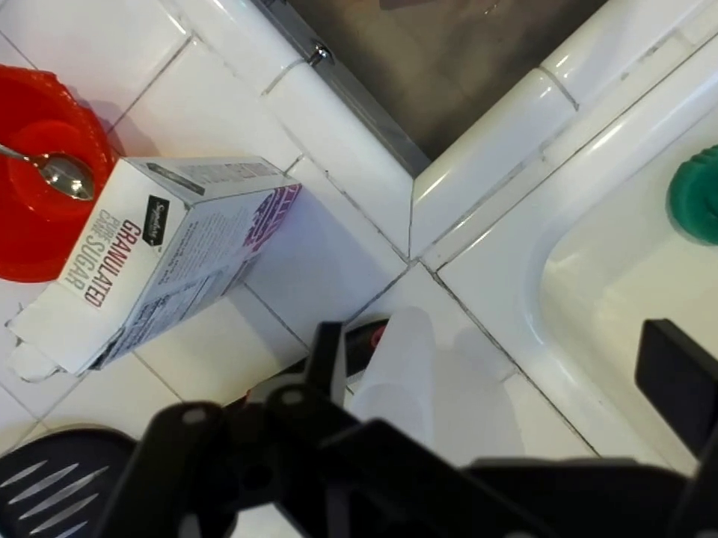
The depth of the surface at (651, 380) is 14.6 cm.
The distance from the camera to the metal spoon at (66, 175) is 41.7 cm.
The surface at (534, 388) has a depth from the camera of 40.6 cm.
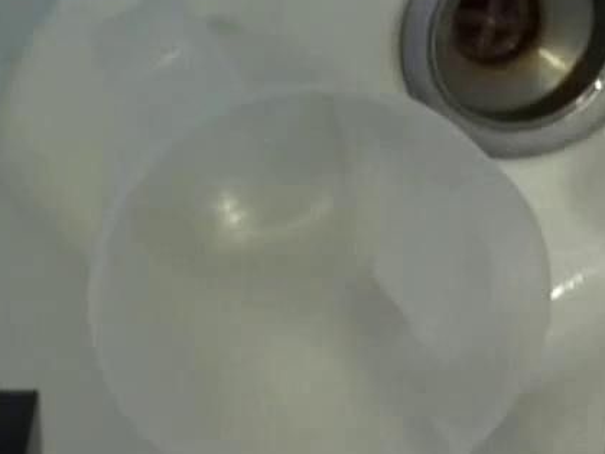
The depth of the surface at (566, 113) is 52.7 cm.
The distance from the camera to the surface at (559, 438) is 50.9 cm.
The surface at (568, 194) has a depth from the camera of 54.0 cm.
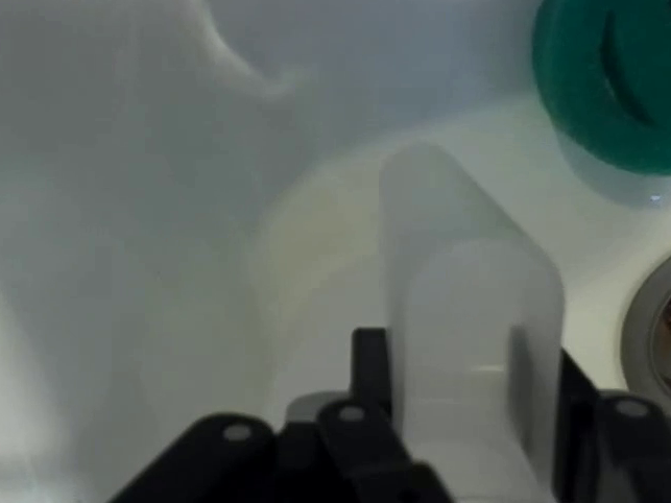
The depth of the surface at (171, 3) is 31.5 cm.
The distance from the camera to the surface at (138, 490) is 10.4 cm.
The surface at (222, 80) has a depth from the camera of 33.6 cm.
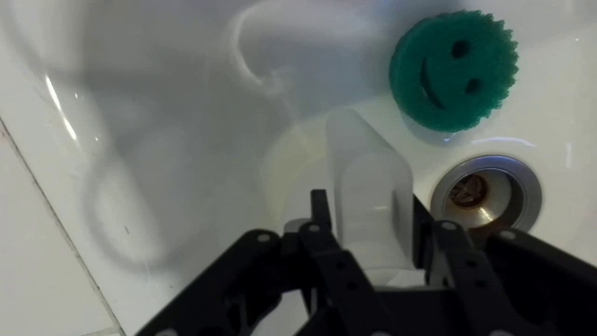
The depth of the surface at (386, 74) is 32.3 cm.
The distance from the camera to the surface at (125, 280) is 16.8 cm.
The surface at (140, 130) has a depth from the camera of 18.0 cm.
